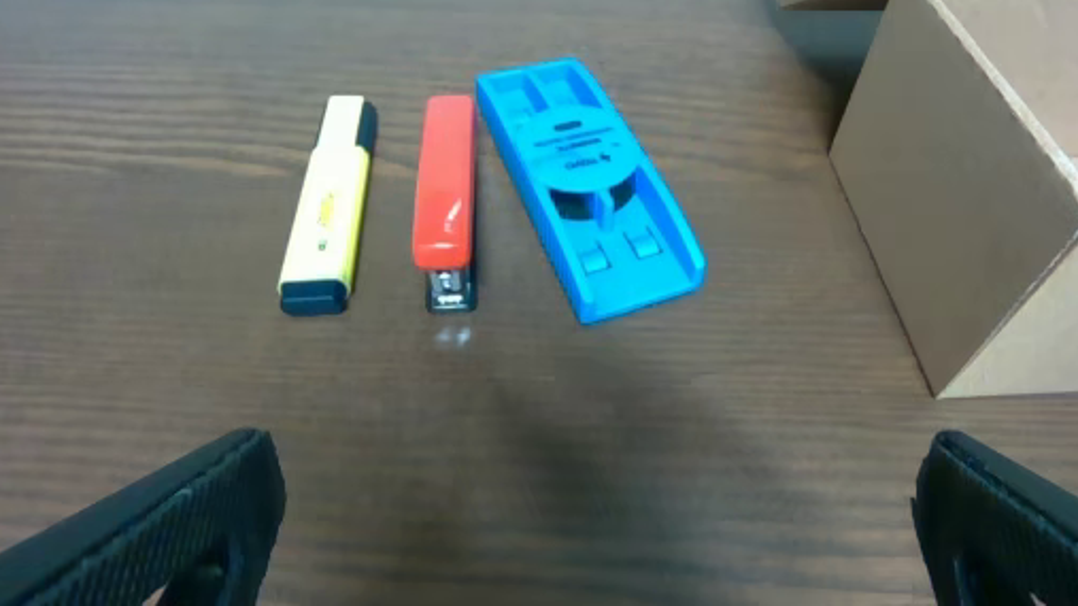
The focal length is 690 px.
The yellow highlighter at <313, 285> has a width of 2.6 cm.
